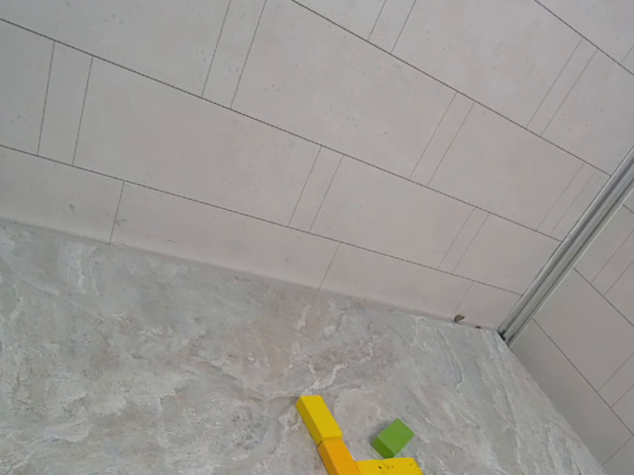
Let me know the depth of the surface at 587,0. Measure in millimetres. 796
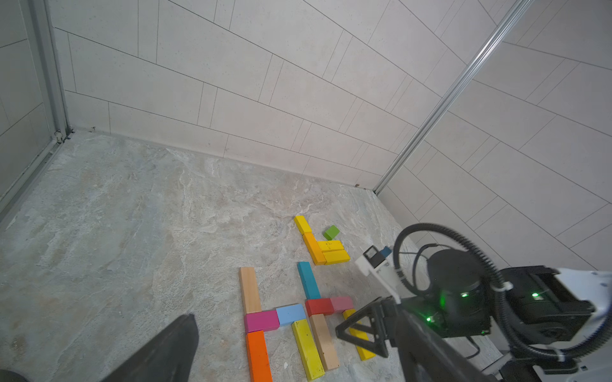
Let me know the depth of the surface at 94,39. Measure in millimetres. 453
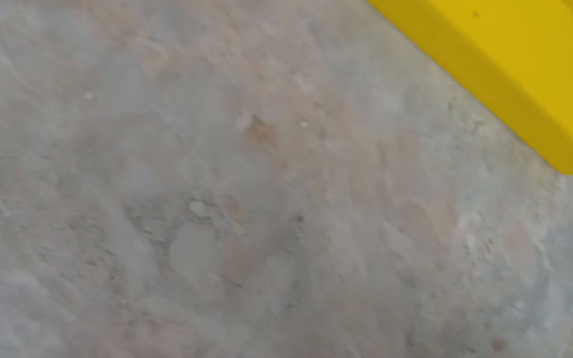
Let me know the depth of the surface at 23,294. Measure in millimetres. 91
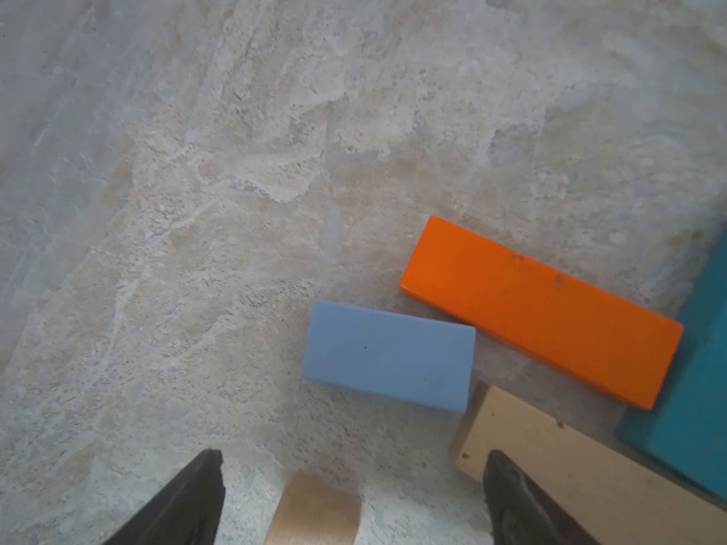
Let me know the depth of the surface at 56,309. Measure in millimetres. 148
